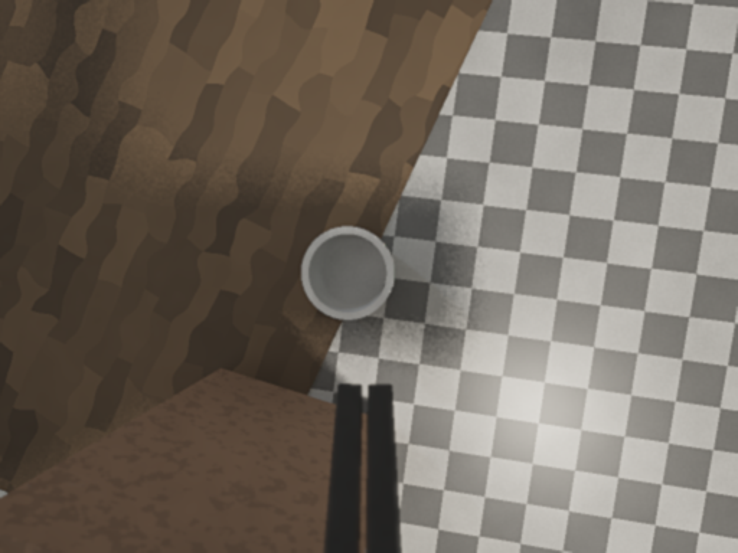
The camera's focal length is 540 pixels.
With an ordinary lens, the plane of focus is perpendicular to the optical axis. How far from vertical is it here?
84 degrees.
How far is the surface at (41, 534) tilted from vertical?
0 degrees.
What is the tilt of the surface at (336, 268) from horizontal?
0 degrees.
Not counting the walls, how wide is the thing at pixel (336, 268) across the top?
28 millimetres.
